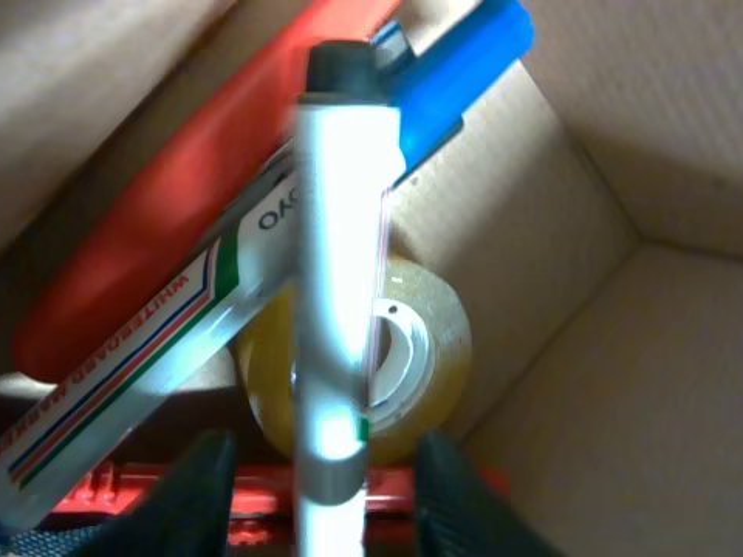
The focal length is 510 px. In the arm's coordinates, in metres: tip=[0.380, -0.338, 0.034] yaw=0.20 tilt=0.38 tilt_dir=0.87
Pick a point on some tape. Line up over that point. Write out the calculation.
Tape: pixel (424, 353)
Where the gripper would land: (311, 457)
Error right in the image: about 0.035 m
Error up in the image: about 0.010 m
Image right, in the arm's axes = (cos(yaw), sin(yaw)) = (cos(0.20), sin(0.20)) = (0.980, 0.199)
Image up, in the arm's axes = (-sin(yaw), cos(yaw)) = (-0.199, 0.980)
Move = error right * image right + error up * image up = 0.035 * (0.980, 0.199) + 0.010 * (-0.199, 0.980) = (0.032, 0.017) m
Goal = tip + move = (0.380, -0.338) + (0.032, 0.017) = (0.412, -0.321) m
Distance to move = sqrt(0.032^2 + 0.017^2) = 0.036 m
Already lined up (within 0.02 m)? 0.036 >= 0.02, so no
